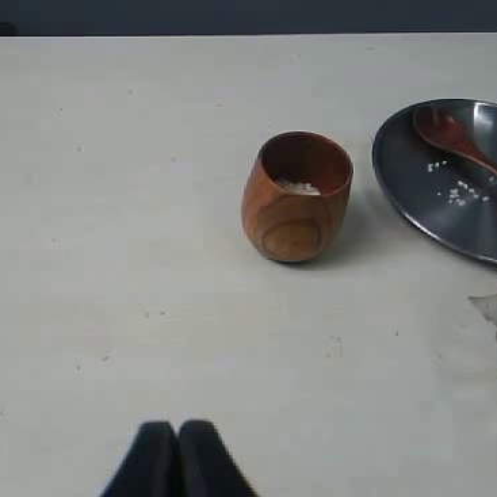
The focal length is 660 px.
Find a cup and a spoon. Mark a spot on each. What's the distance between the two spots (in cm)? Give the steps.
Cup: pixel (293, 222), depth ≈ 45.6 cm
Spoon: pixel (436, 125), depth ≈ 59.9 cm
Gap across the image ≈ 18.4 cm
Depth gap = 59.9 − 45.6 = 14.3 cm
Total distance = √(gap across the image² + depth gap²) = √(18.4² + 14.3²) = 23.3 cm
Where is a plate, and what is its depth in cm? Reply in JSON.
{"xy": [439, 190], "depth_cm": 56.2}
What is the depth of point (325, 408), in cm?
43.5
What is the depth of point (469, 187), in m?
0.567
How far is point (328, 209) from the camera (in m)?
0.450
